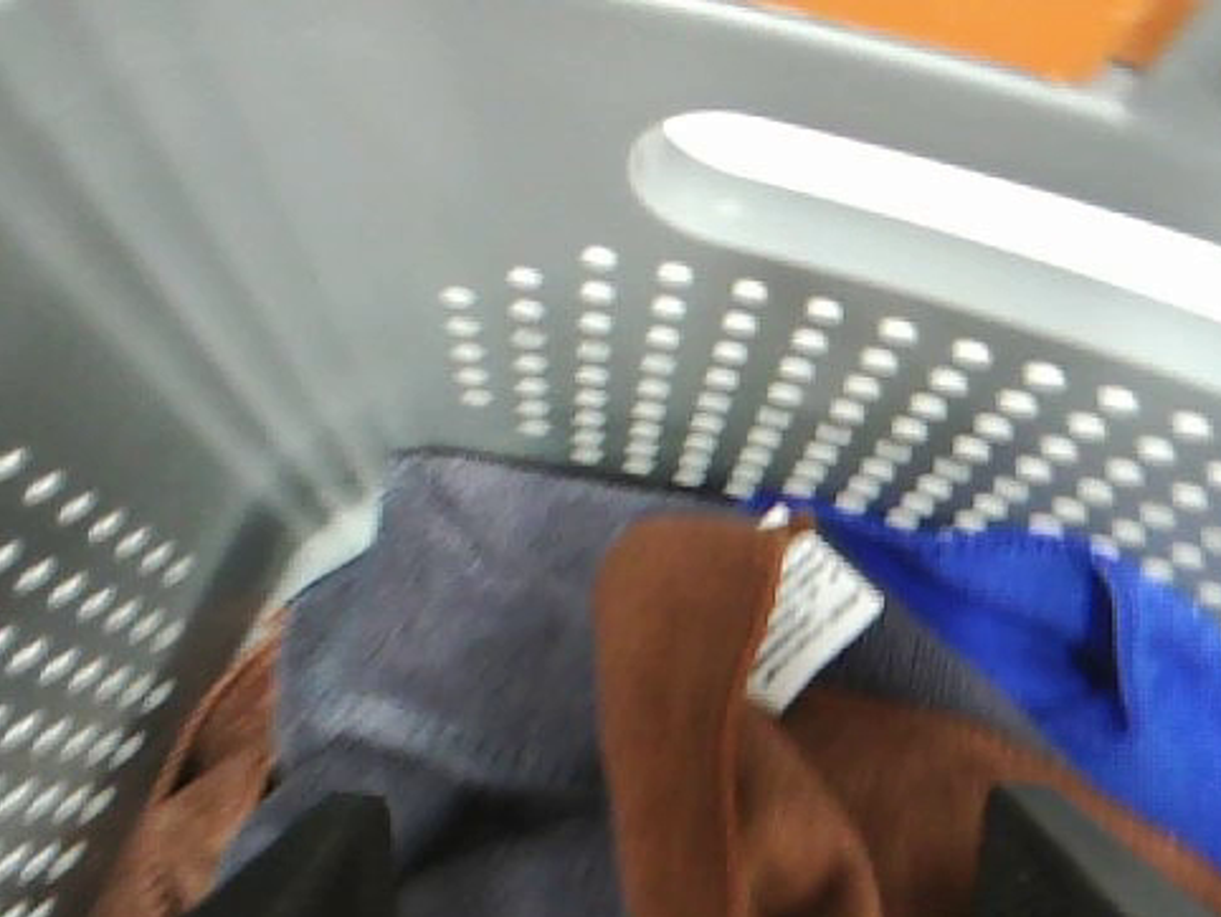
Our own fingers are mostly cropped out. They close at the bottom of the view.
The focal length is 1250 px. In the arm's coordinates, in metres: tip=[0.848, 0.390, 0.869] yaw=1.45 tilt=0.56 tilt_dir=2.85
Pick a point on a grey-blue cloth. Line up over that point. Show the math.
Grey-blue cloth: at (472, 735)
Spot straight below the gripper: (632, 855)
Gap right in the picture ~ -0.023 m
Gap up in the picture ~ 0.017 m
Picture right, in the arm's axes = (cos(yaw), sin(yaw)) = (cos(1.45), sin(1.45)) = (0.121, 0.993)
Picture up, in the arm's axes = (-sin(yaw), cos(yaw)) = (-0.993, 0.121)
Move = gap right * picture right + gap up * picture up = -0.023 * (0.121, 0.993) + 0.017 * (-0.993, 0.121) = (-0.020, -0.021) m
Target = tip + move = (0.848, 0.390) + (-0.020, -0.021) = (0.828, 0.369) m
Distance to move = sqrt((-0.020)**2 + (-0.021)**2) = 0.029 m
Lined up already (within 0.02 m)? 0.029 >= 0.02, so no
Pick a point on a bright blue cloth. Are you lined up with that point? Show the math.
Bright blue cloth: at (1169, 670)
Spot straight below the gripper: (632, 855)
Gap right in the picture ~ 0.098 m
Gap up in the picture ~ 0.032 m
Picture right, in the arm's axes = (cos(yaw), sin(yaw)) = (cos(1.45), sin(1.45)) = (0.121, 0.993)
Picture up, in the arm's axes = (-sin(yaw), cos(yaw)) = (-0.993, 0.121)
Move = gap right * picture right + gap up * picture up = 0.098 * (0.121, 0.993) + 0.032 * (-0.993, 0.121) = (-0.020, 0.101) m
Target = tip + move = (0.848, 0.390) + (-0.020, 0.101) = (0.828, 0.491) m
Distance to move = sqrt((-0.020)**2 + 0.101**2) = 0.103 m
Lined up (within 0.02 m)? 0.103 >= 0.02, so no
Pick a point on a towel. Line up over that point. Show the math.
Towel: at (725, 865)
Spot straight below the gripper: (632, 855)
Gap right in the picture ~ 0.012 m
Gap up in the picture ~ -0.001 m
Picture right, in the arm's axes = (cos(yaw), sin(yaw)) = (cos(1.45), sin(1.45)) = (0.121, 0.993)
Picture up, in the arm's axes = (-sin(yaw), cos(yaw)) = (-0.993, 0.121)
Move = gap right * picture right + gap up * picture up = 0.012 * (0.121, 0.993) + (-0.001) * (-0.993, 0.121) = (0.002, 0.012) m
Target = tip + move = (0.848, 0.390) + (0.002, 0.012) = (0.850, 0.402) m
Distance to move = sqrt(0.002**2 + 0.012**2) = 0.012 m
Lined up already (within 0.02 m)? 0.012 < 0.02, so yes
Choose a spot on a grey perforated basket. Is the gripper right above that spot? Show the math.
Grey perforated basket: at (941, 333)
Spot straight below the gripper: (632, 855)
Gap right in the picture ~ 0.036 m
Gap up in the picture ~ 0.068 m
Picture right, in the arm's axes = (cos(yaw), sin(yaw)) = (cos(1.45), sin(1.45)) = (0.121, 0.993)
Picture up, in the arm's axes = (-sin(yaw), cos(yaw)) = (-0.993, 0.121)
Move = gap right * picture right + gap up * picture up = 0.036 * (0.121, 0.993) + 0.068 * (-0.993, 0.121) = (-0.063, 0.044) m
Target = tip + move = (0.848, 0.390) + (-0.063, 0.044) = (0.785, 0.434) m
Distance to move = sqrt((-0.063)**2 + 0.044**2) = 0.077 m
Lined up (within 0.02 m)? 0.077 >= 0.02, so no
